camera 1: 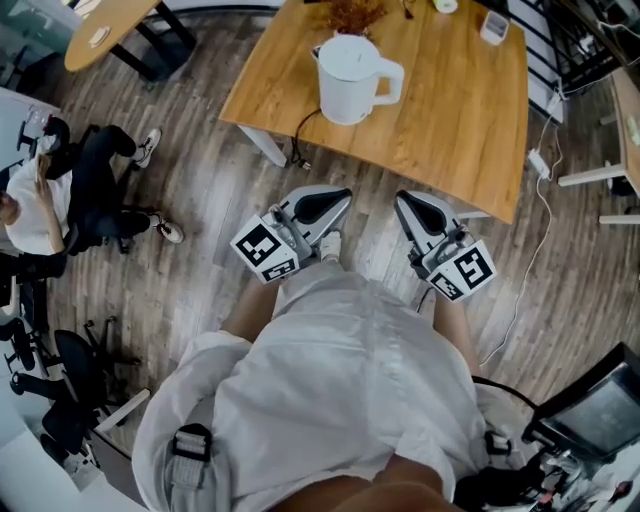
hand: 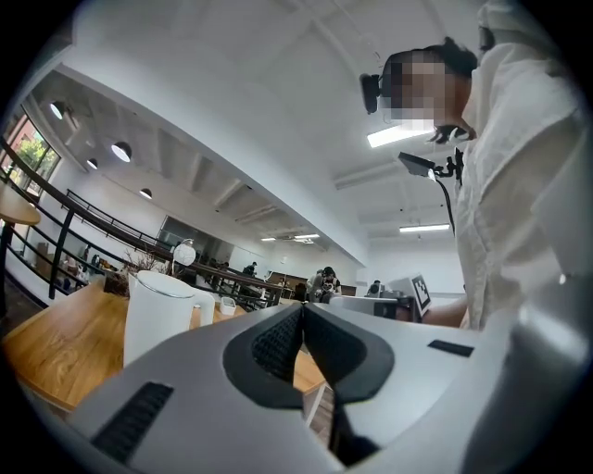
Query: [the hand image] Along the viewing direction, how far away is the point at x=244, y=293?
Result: 3.87 meters
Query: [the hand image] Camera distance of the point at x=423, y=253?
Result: 3.54 meters
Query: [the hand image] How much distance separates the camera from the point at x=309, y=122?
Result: 2.20 meters
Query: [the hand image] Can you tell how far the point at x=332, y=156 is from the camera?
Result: 2.75 meters
